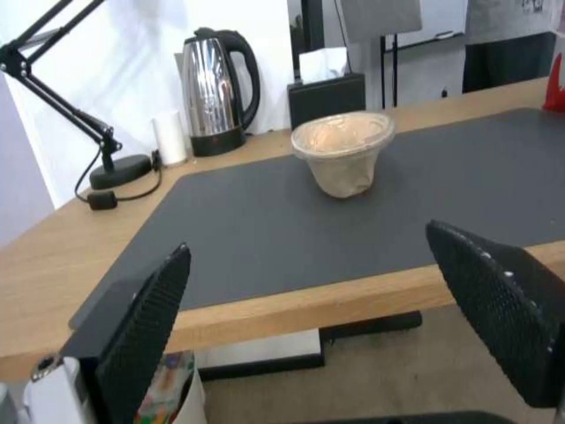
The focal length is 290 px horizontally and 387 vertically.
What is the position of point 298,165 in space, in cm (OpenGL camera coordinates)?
(3.2, 7.4, -56.3)

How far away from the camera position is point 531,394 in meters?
0.075

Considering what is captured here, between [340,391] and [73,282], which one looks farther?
[340,391]

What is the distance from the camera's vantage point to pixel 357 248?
12.12 inches

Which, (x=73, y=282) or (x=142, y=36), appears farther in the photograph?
(x=142, y=36)

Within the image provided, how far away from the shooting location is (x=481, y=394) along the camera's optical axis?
98.9cm

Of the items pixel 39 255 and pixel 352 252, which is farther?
pixel 39 255

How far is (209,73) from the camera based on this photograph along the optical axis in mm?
697

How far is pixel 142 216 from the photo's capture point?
49.8 centimetres

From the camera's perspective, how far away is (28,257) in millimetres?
448

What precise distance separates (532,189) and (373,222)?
192 mm

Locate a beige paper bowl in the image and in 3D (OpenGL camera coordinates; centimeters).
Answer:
(344,152), at (7.4, 5.8, -34.3)

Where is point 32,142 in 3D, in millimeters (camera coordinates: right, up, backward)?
(-804, 178, -909)

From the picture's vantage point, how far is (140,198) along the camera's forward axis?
57.7 centimetres

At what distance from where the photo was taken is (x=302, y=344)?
3.740 ft

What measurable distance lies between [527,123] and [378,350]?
2.808 ft

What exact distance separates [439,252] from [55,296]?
16.13 inches

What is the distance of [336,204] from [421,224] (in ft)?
0.380
